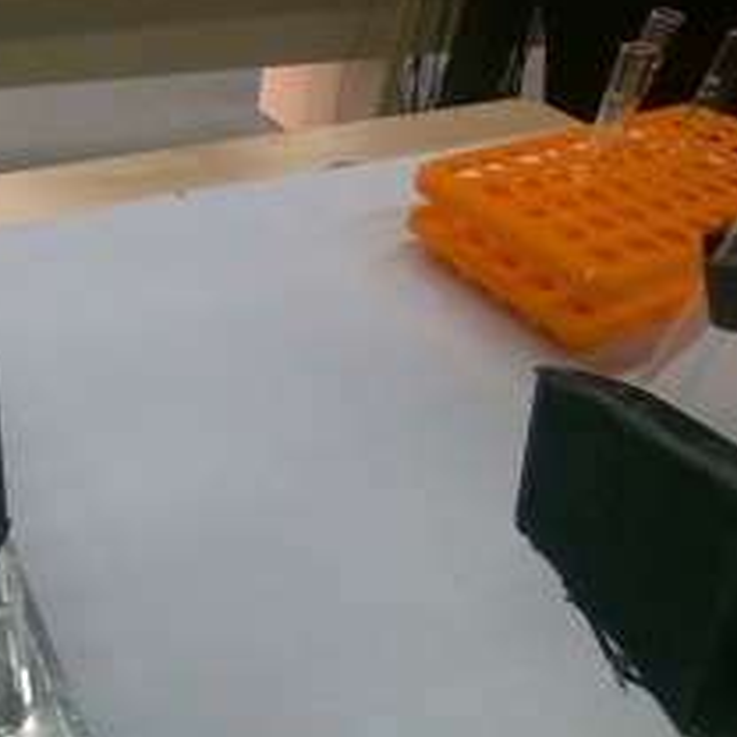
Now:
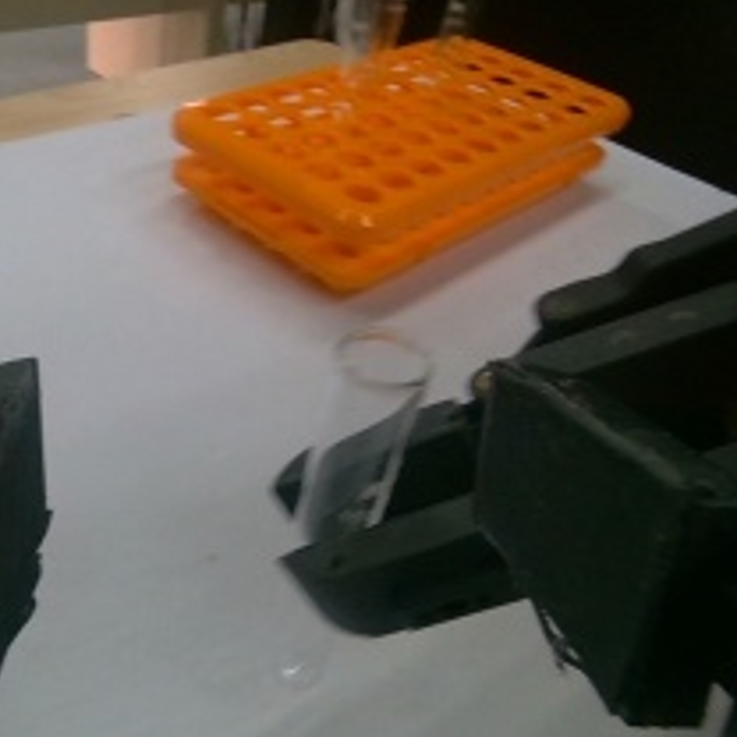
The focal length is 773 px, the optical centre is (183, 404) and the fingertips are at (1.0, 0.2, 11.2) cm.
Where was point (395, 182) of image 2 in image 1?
[639, 245]
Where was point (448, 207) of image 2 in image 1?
[690, 273]
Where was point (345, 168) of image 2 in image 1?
[589, 228]
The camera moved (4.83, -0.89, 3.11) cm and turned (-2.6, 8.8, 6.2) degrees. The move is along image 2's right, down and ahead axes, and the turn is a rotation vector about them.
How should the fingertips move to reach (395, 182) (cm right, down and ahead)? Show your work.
Match in image 1: (639, 245)
Lens distortion: small
Corrected for the turn = (639, 245) rotated by (2.6, -8.8, -6.2) degrees = (476, 181)
Shift in x = 476 − 395 = 81 px
Pixels from centre = 476 − 183 = 293 px
Depth = (focal length × move right − pixels from centre × move ahead) / shift = (773 × 4.83 − 293 × 3.11) / 81 = (3733.59 − 911.23) / 81 = 2822.36 / 81 = 34.8 cm
Right of the camera = (x − centre x) × depth / focal length = (395 − 183) × 34.8 / 773 = 9.5 cm
Down from the camera = (y − centre y) × depth / focal length = (182 − 404) × 34.8 / 773 = -10.0 cm
Offset = (right, down, depth) − fingertips = (9.5, -10.0, 34.8) − (1.0, 0.2, 11.2) = (8.5, -10.2, 23.6) cm
Is that point where the fingertips would close? no
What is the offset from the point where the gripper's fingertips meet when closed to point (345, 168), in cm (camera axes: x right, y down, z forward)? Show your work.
Match in image 1: (589, 228)
Lens distortion: small
Corrected for the turn = (589, 228) rotated by (2.6, -8.8, -6.2) degrees = (430, 168)
Shift in x = 430 − 345 = 85 px
Pixels from centre = 430 − 183 = 247 px
Depth = (focal length × move right − pixels from centre × move ahead) / shift = (773 × 4.83 − 247 × 3.11) / 85 = (3733.59 − 768.17) / 85 = 2965.42 / 85 = 34.9 cm
Right of the camera = (x − centre x) × depth / focal length = (345 − 183) × 34.9 / 773 = 7.3 cm
Down from the camera = (y − centre y) × depth / focal length = (168 − 404) × 34.9 / 773 = -10.7 cm
Offset = (right, down, depth) − fingertips = (7.3, -10.7, 34.9) − (1.0, 0.2, 11.2) = (6.3, -10.9, 23.7) cm
Is that point where the fingertips would close? no
